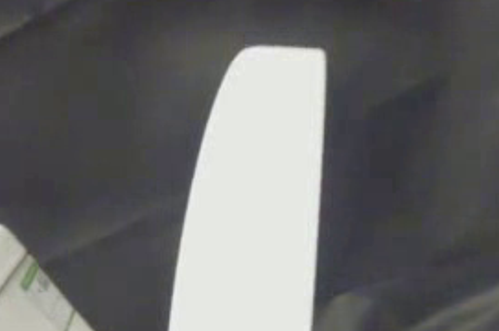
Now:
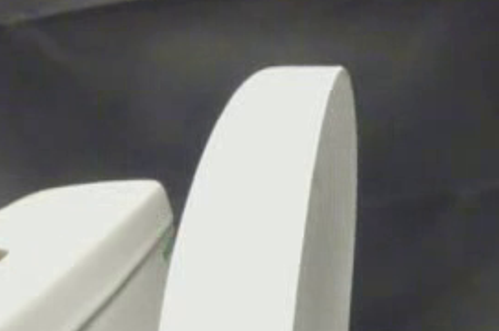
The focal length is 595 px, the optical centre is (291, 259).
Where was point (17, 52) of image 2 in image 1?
out of view
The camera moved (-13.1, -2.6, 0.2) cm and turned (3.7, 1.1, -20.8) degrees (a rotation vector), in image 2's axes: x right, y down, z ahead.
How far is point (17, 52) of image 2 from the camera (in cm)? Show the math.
Same point in image 1: out of view, so can't triangulate
Depth by eye ≈ 83.1 cm
